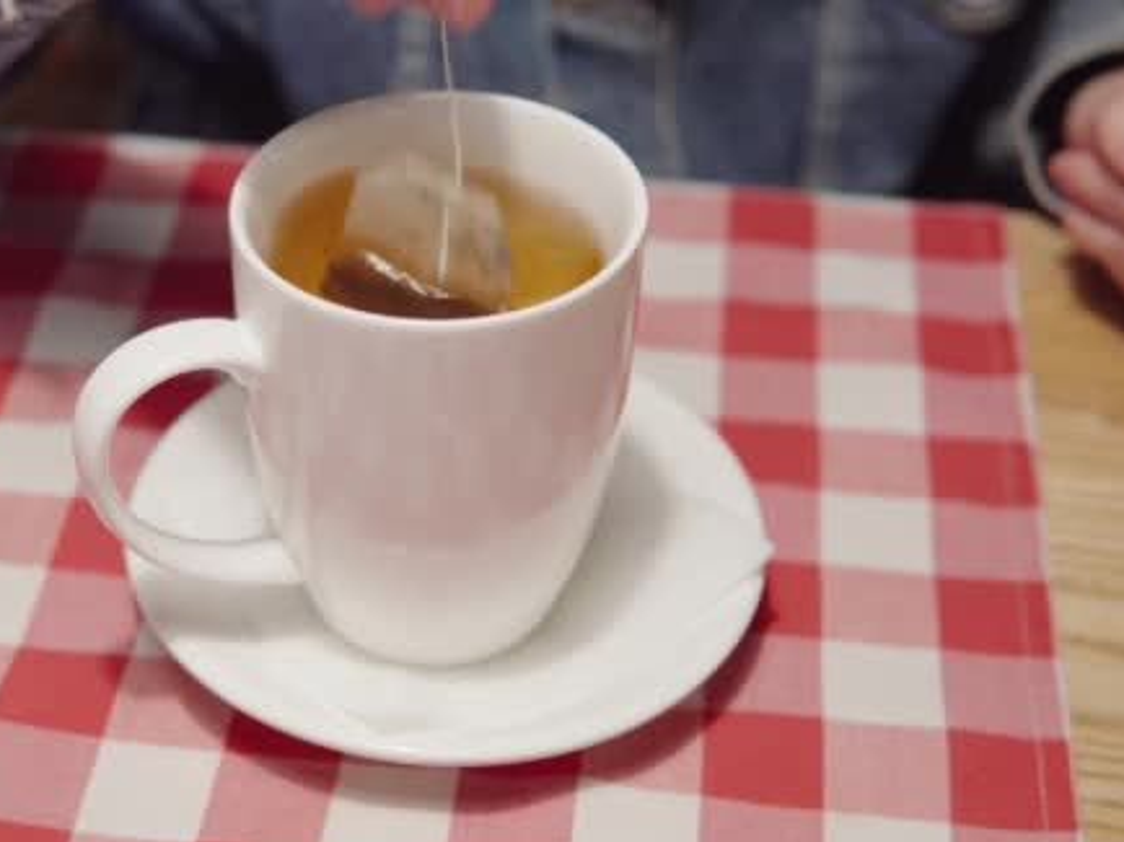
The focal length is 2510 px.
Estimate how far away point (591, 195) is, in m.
0.564
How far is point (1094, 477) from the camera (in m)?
0.630
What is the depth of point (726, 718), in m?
0.568
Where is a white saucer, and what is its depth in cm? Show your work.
Position in the image: (495, 698)
Edges: (148, 615), (760, 594)
Apparent size = √((760 − 148)² + (615 − 594)²) = 612 px
Physical size ≈ 13.9 cm
Depth = focal length × physical size ÷ apparent size = 2510 × 13.9 ÷ 612 = 57.0 cm
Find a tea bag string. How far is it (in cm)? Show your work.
Position in the image: (454, 151)
Edges: (444, 19), (444, 283)
Apparent size = 283 − 19 = 264 px
Physical size ≈ 6.1 cm
Depth = focal length × physical size ÷ apparent size = 2510 × 6.1 ÷ 264 = 58.0 cm
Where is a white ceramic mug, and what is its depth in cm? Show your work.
Position in the image: (407, 405)
Edges: (309, 591), (563, 115)
Apparent size = √((563 − 309)² + (591 − 115)²) = 540 px
Physical size ≈ 11.6 cm
Depth = focal length × physical size ÷ apparent size = 2510 × 11.6 ÷ 540 = 53.9 cm
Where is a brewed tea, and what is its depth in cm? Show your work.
Position in the image: (527, 234)
Edges: (273, 247), (602, 255)
Apparent size = √((602 − 273)² + (255 − 247)²) = 329 px
Physical size ≈ 7.4 cm
Depth = focal length × physical size ÷ apparent size = 2510 × 7.4 ÷ 329 = 56.5 cm
